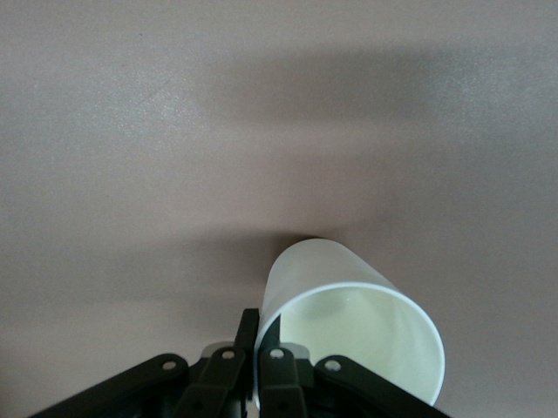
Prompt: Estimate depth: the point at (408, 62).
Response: About 6.7 inches.

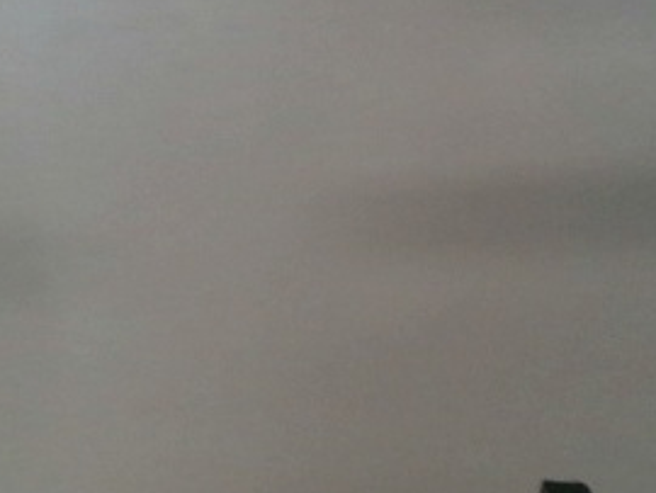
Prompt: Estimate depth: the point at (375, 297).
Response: About 15.7 inches.

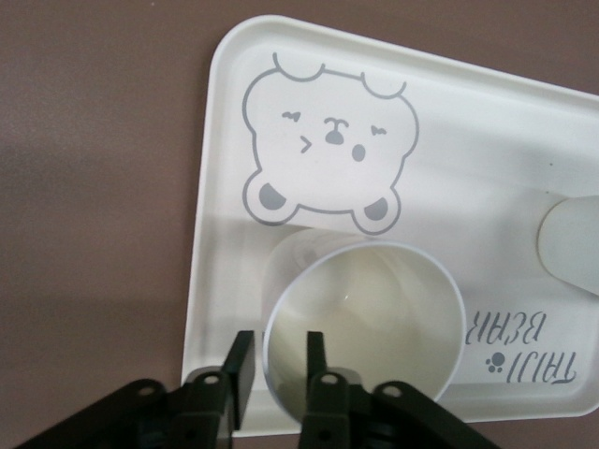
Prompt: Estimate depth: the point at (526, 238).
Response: About 9.5 inches.

